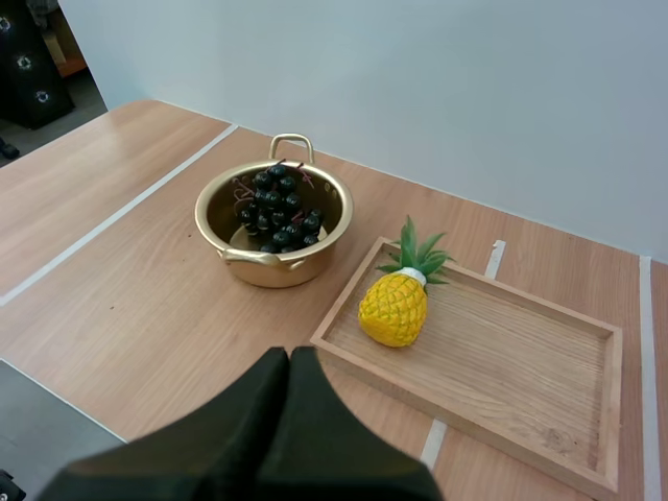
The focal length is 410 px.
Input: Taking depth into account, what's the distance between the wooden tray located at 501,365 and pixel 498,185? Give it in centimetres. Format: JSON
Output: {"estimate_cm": 25}
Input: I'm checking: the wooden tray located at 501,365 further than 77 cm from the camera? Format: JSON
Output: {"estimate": false}
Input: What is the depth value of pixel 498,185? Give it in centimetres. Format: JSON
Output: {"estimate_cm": 52}
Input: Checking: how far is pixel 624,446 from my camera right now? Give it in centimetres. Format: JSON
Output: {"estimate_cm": 34}
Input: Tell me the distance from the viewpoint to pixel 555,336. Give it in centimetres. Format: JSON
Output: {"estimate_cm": 40}
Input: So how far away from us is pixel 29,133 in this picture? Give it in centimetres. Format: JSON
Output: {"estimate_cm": 194}
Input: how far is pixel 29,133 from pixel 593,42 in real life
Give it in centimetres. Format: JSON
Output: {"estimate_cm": 236}
